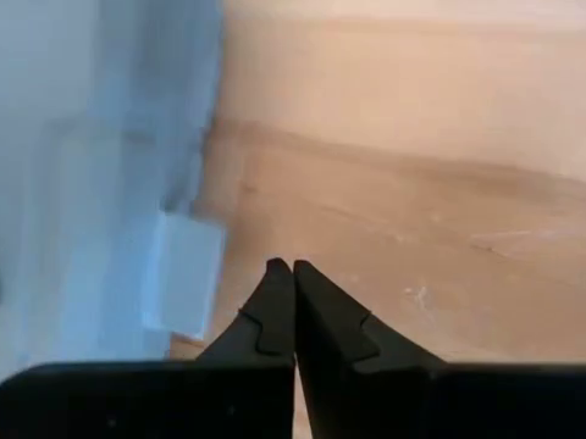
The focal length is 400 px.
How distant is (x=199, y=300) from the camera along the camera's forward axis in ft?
0.492

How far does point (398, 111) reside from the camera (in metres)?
0.124

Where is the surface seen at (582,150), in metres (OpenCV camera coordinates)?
(0.075, -0.018, 0.109)

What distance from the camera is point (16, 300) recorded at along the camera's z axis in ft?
0.472

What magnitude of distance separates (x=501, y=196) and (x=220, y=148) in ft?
0.305

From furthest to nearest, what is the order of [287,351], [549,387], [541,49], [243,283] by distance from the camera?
[243,283] → [541,49] → [287,351] → [549,387]

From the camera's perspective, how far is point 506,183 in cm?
11.5

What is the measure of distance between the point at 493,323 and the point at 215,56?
12.8cm

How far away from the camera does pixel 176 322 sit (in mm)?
152

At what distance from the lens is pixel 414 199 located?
123mm

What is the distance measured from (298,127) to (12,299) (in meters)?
0.127

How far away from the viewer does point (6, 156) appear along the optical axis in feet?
0.479

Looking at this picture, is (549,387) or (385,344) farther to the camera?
(385,344)

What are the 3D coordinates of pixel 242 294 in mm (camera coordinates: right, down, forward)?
(-19, 28, 145)

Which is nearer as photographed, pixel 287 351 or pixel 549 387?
pixel 549 387

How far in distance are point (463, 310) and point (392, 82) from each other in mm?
72

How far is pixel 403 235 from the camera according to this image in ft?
0.410

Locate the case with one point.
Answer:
(55, 183)
